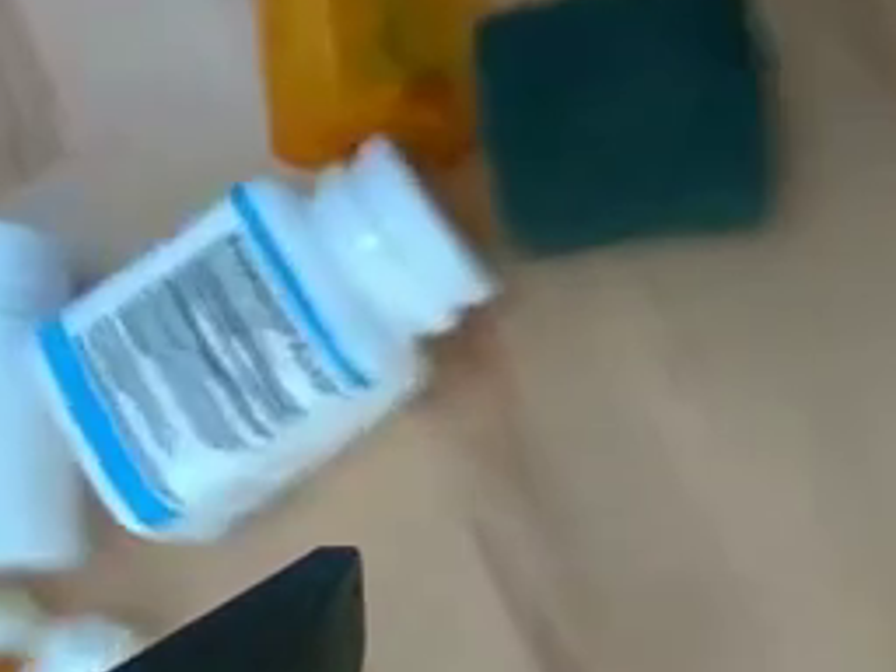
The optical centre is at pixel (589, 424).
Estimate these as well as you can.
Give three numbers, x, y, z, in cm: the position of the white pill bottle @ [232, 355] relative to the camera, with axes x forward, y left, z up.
21.4, 6.6, 1.2
